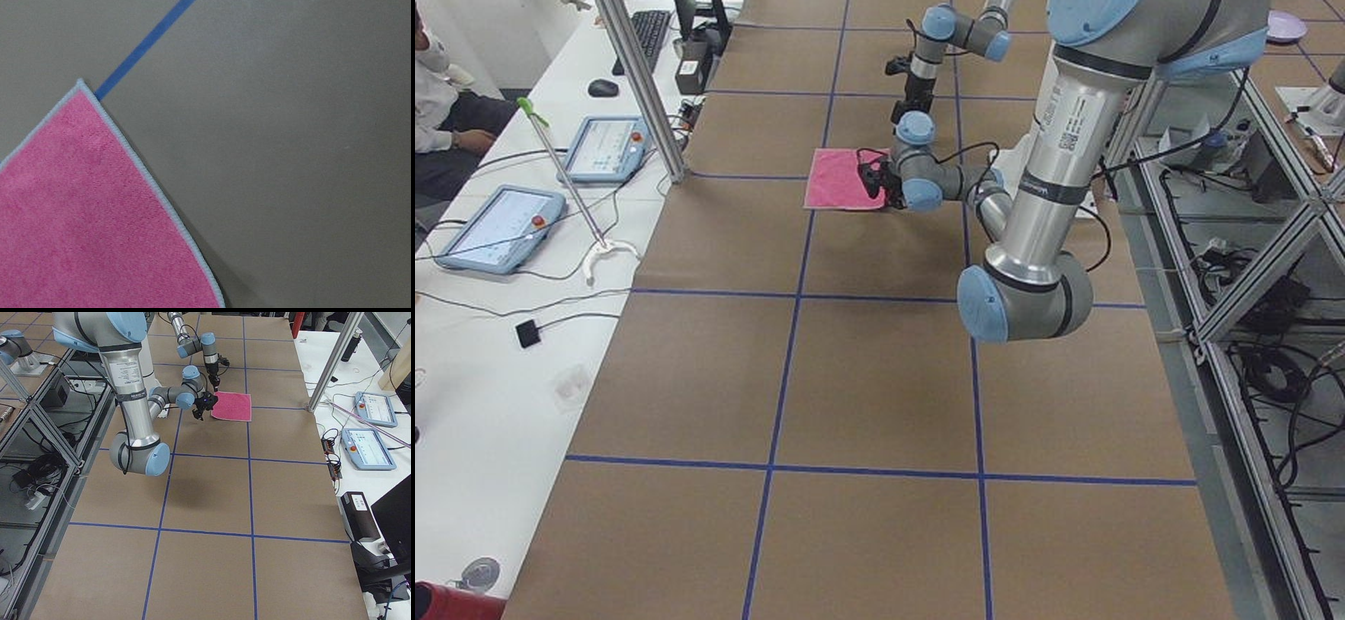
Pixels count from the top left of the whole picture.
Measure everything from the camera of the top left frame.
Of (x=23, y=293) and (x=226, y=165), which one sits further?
(x=23, y=293)

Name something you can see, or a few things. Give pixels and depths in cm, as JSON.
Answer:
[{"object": "towel", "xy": [75, 223], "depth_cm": 24.4}]

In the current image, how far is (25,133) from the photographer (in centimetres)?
26.9

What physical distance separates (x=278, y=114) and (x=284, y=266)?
9.7 centimetres

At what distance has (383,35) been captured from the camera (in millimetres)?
196

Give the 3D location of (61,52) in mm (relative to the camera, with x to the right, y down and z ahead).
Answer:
(-118, -83, 265)

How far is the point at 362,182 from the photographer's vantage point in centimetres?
19.3

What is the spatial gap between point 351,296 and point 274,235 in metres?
0.055

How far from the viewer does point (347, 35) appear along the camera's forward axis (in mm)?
201

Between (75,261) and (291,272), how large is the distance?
0.510 feet

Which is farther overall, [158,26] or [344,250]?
[158,26]

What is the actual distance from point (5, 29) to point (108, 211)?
0.627 ft

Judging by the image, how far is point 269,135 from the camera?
211 millimetres

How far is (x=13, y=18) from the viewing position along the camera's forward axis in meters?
0.283

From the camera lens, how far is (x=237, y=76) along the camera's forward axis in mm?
220

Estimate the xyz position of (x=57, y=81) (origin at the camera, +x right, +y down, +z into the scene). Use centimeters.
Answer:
(-12.0, -5.9, 26.3)

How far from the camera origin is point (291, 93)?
0.209 metres

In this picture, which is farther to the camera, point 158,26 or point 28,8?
point 28,8
